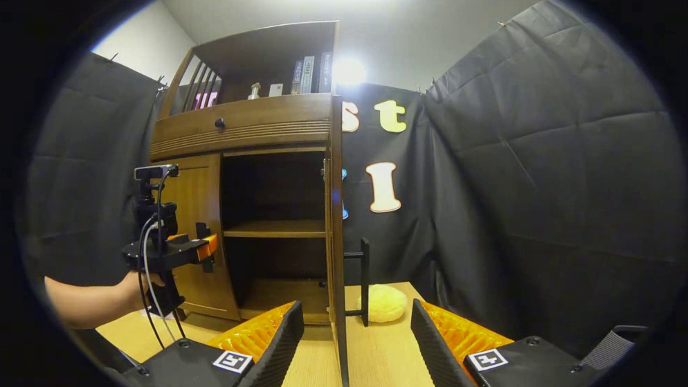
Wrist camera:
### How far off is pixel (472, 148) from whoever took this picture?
roughly 82.0 cm

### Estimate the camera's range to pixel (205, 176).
roughly 47.7 cm

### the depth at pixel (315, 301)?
roughly 63.5 cm

